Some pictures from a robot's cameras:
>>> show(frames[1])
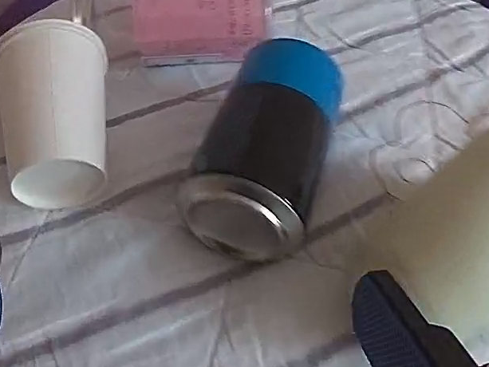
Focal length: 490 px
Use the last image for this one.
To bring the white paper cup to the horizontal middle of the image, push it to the right.
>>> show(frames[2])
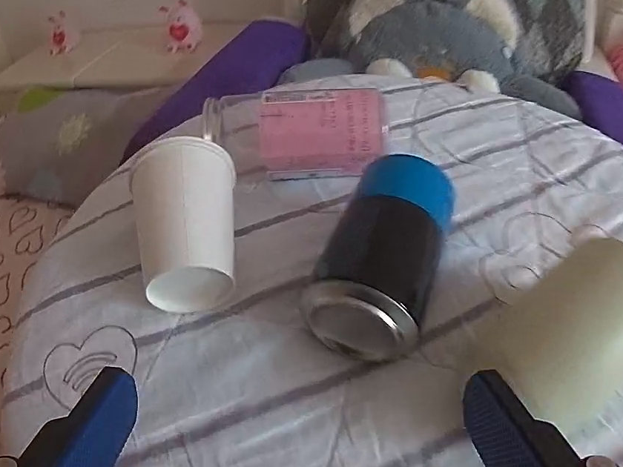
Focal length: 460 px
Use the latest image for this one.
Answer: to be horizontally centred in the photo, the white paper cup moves right.
